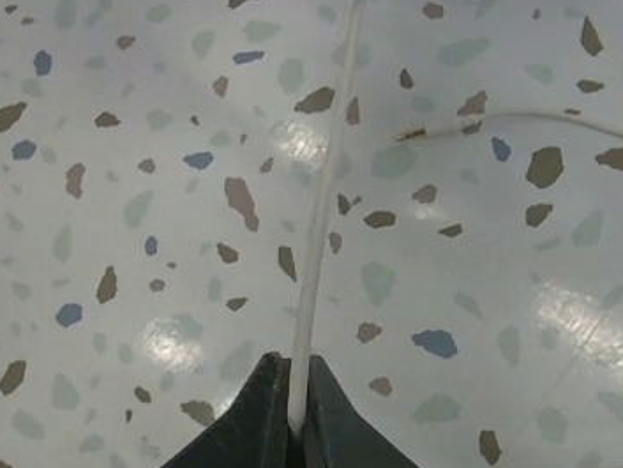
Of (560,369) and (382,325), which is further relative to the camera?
(382,325)

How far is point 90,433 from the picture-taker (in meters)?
0.334

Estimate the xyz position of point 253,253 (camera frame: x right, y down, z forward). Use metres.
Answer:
(-0.028, 0.010, 0.332)

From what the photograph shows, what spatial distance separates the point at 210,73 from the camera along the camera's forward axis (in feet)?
1.187

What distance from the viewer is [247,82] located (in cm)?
35.4

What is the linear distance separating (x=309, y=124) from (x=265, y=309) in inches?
3.60

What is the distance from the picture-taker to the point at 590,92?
30.4 centimetres

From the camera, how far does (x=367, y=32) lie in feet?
1.121

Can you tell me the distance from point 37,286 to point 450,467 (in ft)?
0.750

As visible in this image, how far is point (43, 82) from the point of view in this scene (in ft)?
1.291

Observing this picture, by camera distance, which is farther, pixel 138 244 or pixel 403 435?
pixel 138 244

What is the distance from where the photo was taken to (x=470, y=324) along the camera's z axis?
0.295 metres

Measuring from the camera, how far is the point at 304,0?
1.167 feet

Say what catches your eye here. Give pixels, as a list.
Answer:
- thin pale cable [332, 170]

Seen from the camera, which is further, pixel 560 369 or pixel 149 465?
pixel 149 465

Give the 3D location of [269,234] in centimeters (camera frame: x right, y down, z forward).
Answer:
(-2.0, 0.0, 33.2)

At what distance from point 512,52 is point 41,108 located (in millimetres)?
251

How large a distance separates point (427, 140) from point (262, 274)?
98mm
